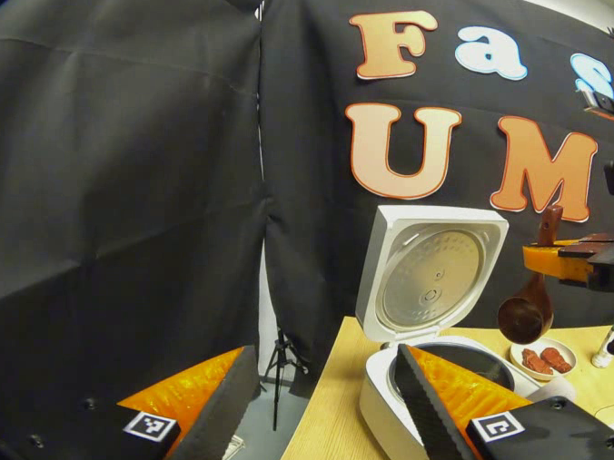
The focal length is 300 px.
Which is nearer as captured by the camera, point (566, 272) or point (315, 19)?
point (566, 272)

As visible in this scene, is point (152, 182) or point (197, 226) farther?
point (197, 226)

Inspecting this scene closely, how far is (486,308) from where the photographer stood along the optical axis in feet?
2.563

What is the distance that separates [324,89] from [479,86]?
1.597 feet

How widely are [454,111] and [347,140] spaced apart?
13.52 inches

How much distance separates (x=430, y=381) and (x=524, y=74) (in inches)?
38.94

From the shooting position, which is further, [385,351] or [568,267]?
[385,351]

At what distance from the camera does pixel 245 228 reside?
86.9cm

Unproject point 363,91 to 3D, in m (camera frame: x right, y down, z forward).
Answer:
(0.165, -0.480, 0.775)

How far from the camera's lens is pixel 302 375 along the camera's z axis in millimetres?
1178

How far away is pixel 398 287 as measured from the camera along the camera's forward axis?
0.388 meters

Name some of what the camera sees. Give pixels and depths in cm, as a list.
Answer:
- wooden spoon (529, 303): 26.6 cm
- rice cooker (392, 412): 29.2 cm

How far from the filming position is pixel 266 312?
1.087m

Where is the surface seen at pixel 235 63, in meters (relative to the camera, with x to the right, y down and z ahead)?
(-0.220, -0.561, 0.710)

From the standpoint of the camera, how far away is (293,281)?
1.020 m

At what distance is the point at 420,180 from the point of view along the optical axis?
78.3 centimetres

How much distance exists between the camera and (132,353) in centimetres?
47.3

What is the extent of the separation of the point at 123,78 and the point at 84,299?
46.1 cm
